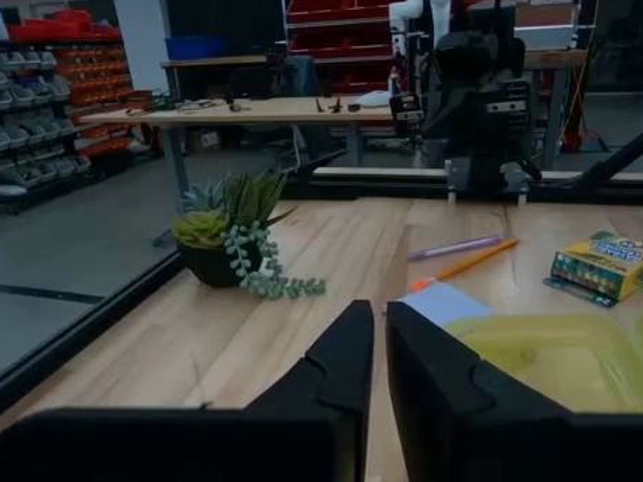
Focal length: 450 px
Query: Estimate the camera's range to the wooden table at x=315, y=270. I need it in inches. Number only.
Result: 21.1
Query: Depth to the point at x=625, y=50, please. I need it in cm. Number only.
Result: 458.3
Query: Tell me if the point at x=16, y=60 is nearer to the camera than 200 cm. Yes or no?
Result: no
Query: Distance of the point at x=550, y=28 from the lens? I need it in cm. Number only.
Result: 203.9
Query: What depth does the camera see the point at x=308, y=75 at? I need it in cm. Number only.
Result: 303.4
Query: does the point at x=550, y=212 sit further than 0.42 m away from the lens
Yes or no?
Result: yes
